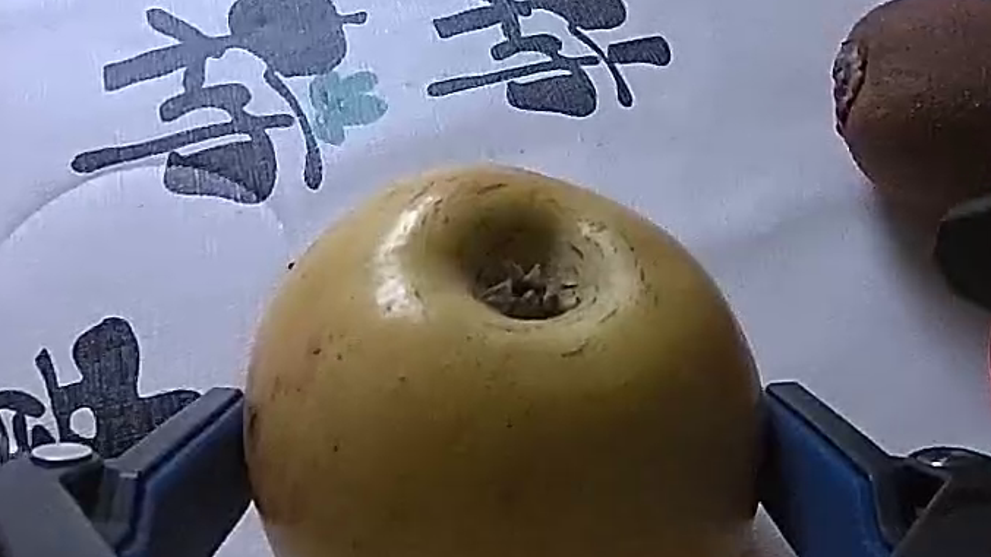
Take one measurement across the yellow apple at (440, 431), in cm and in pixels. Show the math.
Actual span ≈ 6.2 cm
Edge pixels: (246, 431), (760, 431)
Apparent span = 760 - 246 = 514 px
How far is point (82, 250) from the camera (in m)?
0.21
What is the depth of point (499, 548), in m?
0.12
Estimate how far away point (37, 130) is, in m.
0.24
